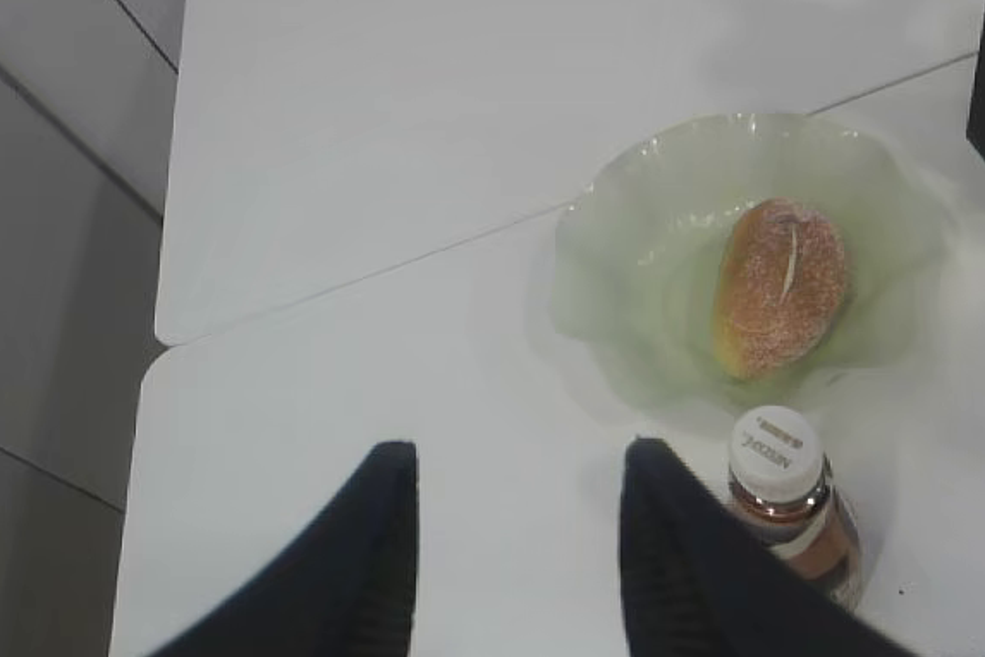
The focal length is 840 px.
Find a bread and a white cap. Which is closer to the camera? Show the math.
Bread: at (781, 296), depth ≈ 45.5 cm
White cap: at (777, 456), depth ≈ 29.9 cm
Compare the depths: 29.9 < 45.5
Closer to the camera: white cap
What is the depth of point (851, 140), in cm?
51.2
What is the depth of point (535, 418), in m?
0.530
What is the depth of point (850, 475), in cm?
45.0
